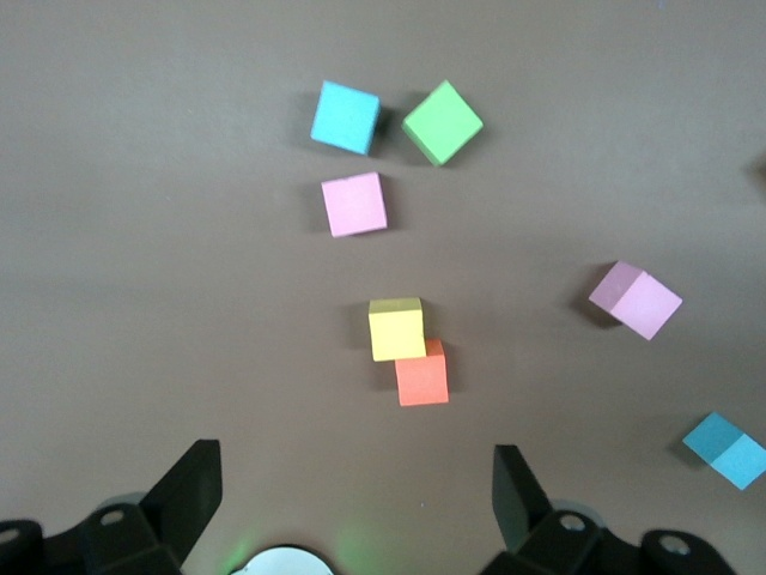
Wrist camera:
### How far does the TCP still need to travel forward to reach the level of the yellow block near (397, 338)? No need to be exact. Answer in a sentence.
The forward distance from the fingertips along the approach axis to the yellow block near (397, 338) is 38 cm.

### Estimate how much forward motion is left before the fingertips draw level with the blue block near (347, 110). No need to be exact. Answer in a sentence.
Projected onto the approach axis, the distance from the fingertips to the blue block near (347, 110) comes to 34 cm.

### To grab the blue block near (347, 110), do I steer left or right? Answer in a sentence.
To grasp the blue block near (347, 110), the jaws have to slide left.

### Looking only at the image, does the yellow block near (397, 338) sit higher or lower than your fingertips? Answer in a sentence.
The yellow block near (397, 338) is higher in the image.

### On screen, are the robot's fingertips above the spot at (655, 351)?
No.

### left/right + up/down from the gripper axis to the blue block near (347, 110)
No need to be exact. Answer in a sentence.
To line the gripper up with the blue block near (347, 110) in its own frame, it should move 3 cm to the left and 22 cm up.

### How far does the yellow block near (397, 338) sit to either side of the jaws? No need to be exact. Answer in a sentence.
The side-to-side move that centers the gripper on the yellow block near (397, 338) is 2 cm to the right.

